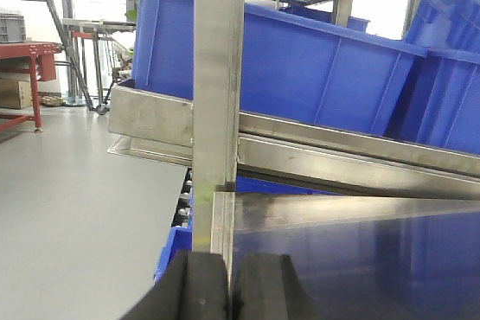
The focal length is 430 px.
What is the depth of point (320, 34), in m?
0.649
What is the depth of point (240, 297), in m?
0.095
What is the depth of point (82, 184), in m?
2.406
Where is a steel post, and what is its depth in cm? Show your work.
Location: (214, 120)
Endpoints: (193, 125), (238, 125)
Span in pixels = 238 - 193 = 45 px
Actual span ≈ 5.9 cm
Depth = focal length * actual span / span in pixels = 430 * 5.9 / 45 = 56.4 cm
